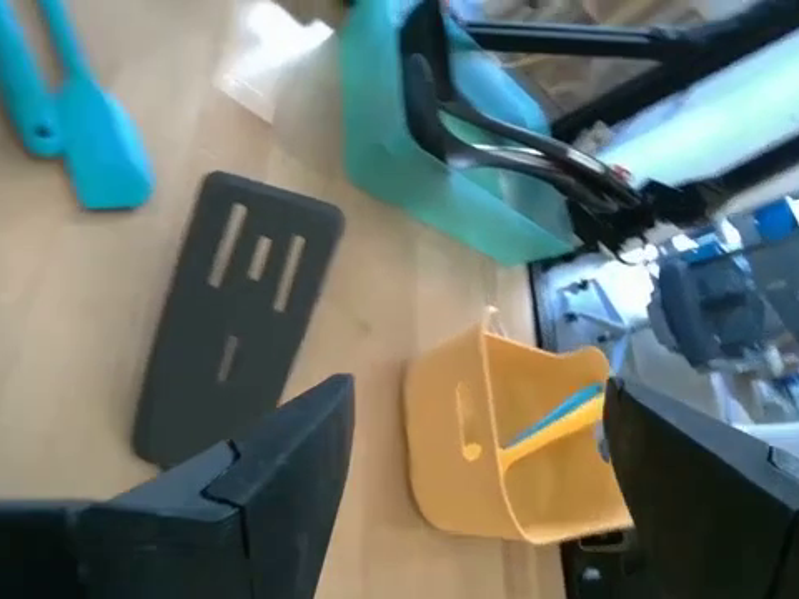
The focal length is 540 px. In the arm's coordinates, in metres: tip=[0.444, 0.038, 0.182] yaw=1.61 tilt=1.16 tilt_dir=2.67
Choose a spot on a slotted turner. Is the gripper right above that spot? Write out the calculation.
Slotted turner: pixel (237, 316)
Spot straight below the gripper: (101, 523)
Error right in the image: about 0.022 m
Error up in the image: about 0.094 m
Image right, in the arm's axes = (cos(yaw), sin(yaw)) = (cos(1.61), sin(1.61)) = (-0.039, 0.999)
Image up, in the arm's axes = (-sin(yaw), cos(yaw)) = (-0.999, -0.039)
Move = error right * image right + error up * image up = 0.022 * (-0.039, 0.999) + 0.094 * (-0.999, -0.039) = (-0.095, 0.018) m
New position = tip + move = (0.444, 0.038) + (-0.095, 0.018) = (0.349, 0.056) m
Distance to move = sqrt((-0.095)^2 + 0.018^2) = 0.097 m
Lined up (within 0.02 m)? 0.097 >= 0.02, so no
